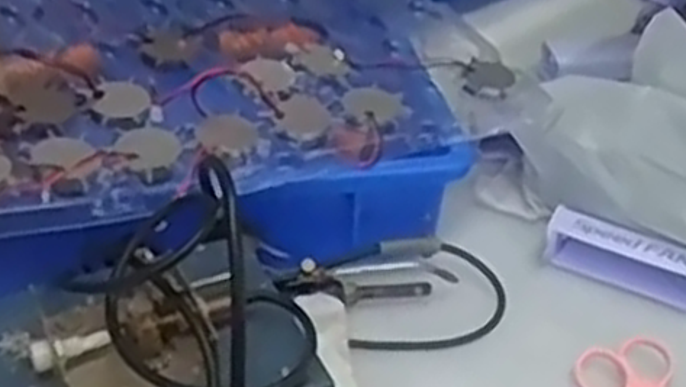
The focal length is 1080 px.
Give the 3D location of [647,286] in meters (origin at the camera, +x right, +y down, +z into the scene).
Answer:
(0.179, 0.055, 0.623)

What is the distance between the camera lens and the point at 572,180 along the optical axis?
25.27 inches

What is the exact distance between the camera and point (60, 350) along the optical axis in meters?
0.46

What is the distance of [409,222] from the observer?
0.62 meters

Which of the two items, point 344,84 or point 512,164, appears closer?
point 344,84

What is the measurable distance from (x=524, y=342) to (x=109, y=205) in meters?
0.23

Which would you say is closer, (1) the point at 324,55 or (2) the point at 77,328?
(2) the point at 77,328

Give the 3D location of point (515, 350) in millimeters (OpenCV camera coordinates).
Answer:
(95, 86, 589)

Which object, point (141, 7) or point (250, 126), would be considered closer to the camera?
point (250, 126)

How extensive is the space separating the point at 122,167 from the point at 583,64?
15.64 inches

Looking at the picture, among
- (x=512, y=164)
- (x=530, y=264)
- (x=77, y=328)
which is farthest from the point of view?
(x=512, y=164)

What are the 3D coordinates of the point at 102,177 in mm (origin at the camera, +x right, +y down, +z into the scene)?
(-116, -8, 538)

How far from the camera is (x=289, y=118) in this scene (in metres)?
0.59

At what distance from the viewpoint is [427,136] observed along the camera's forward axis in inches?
23.72

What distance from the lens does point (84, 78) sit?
59.0 centimetres

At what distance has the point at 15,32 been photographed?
2.092 feet

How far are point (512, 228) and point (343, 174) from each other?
0.14 meters

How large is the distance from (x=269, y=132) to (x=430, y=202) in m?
0.10

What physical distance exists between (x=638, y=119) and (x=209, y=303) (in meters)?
0.30

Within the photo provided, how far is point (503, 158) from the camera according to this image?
72.4 cm

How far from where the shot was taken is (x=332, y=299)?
0.58m

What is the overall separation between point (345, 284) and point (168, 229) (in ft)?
0.35

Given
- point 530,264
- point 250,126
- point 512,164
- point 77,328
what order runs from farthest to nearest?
point 512,164
point 530,264
point 250,126
point 77,328
